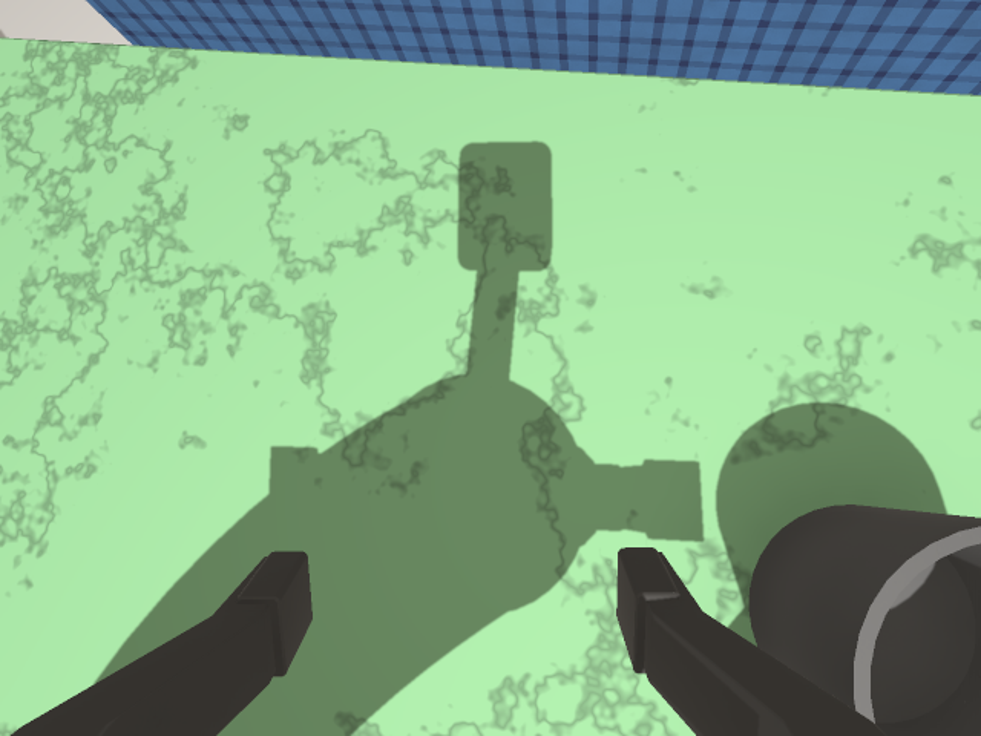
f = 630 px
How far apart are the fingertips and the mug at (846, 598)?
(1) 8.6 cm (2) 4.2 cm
1
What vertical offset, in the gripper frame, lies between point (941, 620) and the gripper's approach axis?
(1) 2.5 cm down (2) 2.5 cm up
1
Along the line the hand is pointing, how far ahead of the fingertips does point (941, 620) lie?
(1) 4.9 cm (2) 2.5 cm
2
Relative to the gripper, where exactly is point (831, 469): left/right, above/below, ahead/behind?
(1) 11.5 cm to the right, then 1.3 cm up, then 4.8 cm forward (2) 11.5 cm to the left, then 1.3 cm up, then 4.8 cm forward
1
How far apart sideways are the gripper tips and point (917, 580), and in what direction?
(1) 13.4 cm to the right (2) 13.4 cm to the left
1
